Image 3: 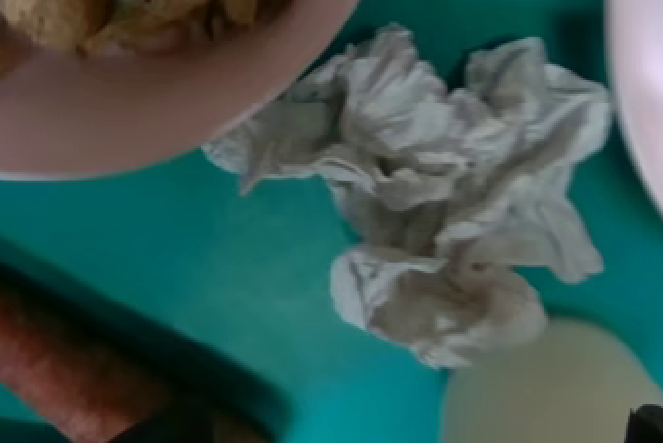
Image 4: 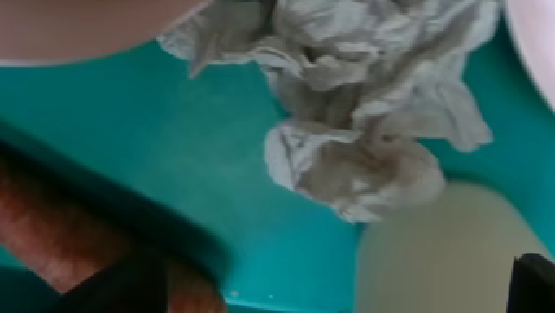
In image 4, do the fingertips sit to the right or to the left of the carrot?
Right.

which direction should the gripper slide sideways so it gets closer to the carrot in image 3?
Left.

